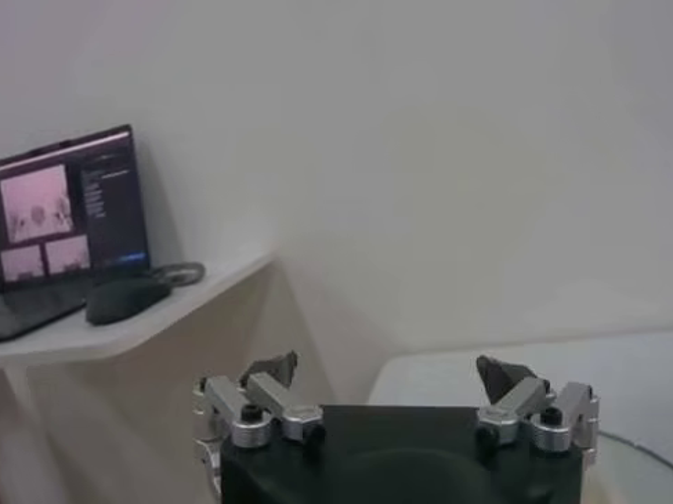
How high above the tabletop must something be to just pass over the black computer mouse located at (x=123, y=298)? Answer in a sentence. It reaches 25.0 cm.
